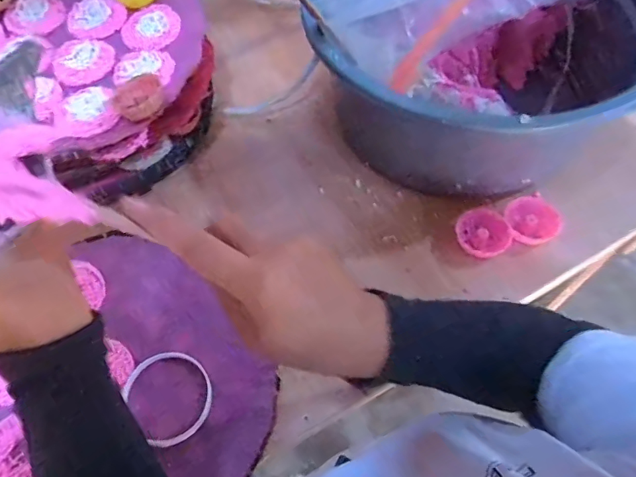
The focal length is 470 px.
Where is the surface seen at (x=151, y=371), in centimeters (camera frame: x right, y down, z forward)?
(-17.2, 13.7, 48.2)

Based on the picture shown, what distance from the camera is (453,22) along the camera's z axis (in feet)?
1.995

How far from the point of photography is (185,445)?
1.483 feet

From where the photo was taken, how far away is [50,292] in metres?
0.250

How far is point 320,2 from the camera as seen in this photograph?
574 millimetres

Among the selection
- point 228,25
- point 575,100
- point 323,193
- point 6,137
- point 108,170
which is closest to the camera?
point 6,137

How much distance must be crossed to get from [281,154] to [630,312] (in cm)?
139.3

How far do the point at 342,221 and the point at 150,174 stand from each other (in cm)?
24.8

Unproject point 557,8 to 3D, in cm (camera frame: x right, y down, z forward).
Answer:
(31.6, -30.4, 63.7)

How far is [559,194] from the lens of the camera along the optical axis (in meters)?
0.598

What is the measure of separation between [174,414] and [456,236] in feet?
1.203

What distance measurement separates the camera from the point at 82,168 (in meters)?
0.543

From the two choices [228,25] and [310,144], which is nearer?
[310,144]

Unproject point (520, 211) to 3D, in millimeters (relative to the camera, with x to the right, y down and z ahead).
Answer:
(243, -32, 578)

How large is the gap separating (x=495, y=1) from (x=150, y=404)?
0.610 m

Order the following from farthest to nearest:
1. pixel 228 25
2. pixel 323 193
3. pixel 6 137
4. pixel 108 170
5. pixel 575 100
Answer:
pixel 228 25
pixel 575 100
pixel 323 193
pixel 108 170
pixel 6 137

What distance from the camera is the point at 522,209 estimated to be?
22.67 inches

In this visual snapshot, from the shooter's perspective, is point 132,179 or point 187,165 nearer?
point 132,179

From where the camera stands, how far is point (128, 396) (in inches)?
18.37

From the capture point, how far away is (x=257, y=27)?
2.546ft

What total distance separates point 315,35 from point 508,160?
276mm

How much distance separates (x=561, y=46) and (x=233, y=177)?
0.482m
